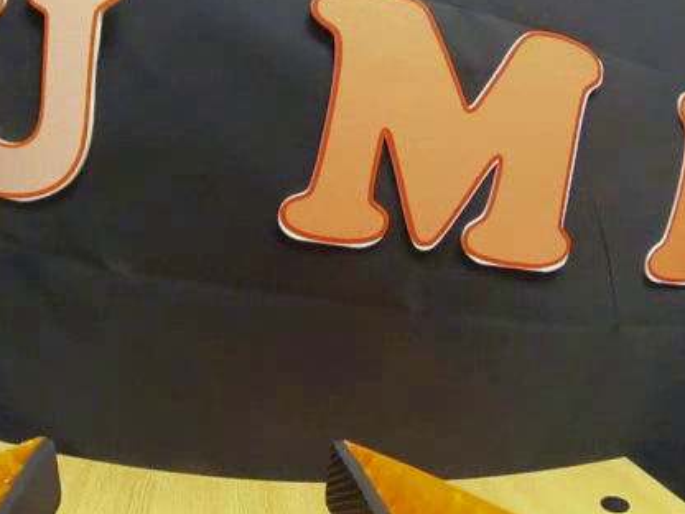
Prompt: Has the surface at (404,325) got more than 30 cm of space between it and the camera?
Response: yes

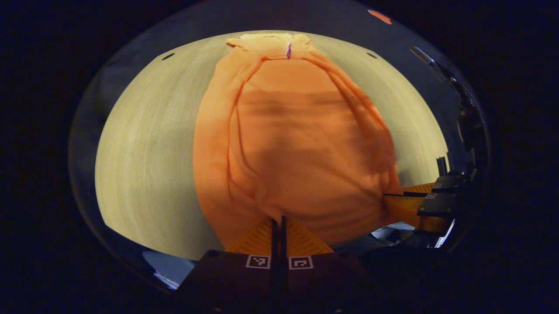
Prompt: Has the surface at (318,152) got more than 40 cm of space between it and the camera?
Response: no

